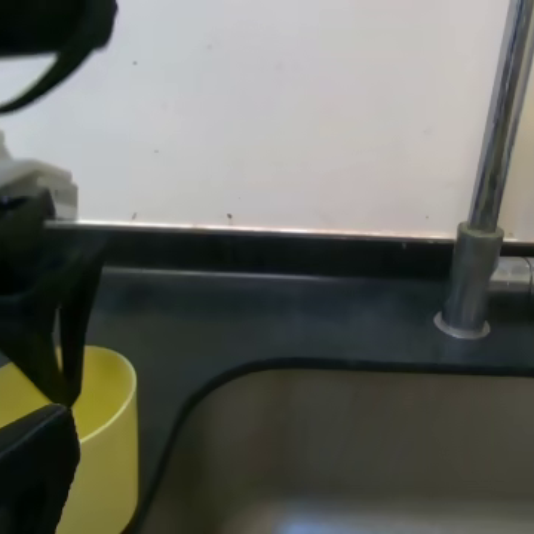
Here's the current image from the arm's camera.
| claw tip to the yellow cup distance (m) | 0.20 |
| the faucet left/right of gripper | right |
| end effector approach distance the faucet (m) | 0.28 |
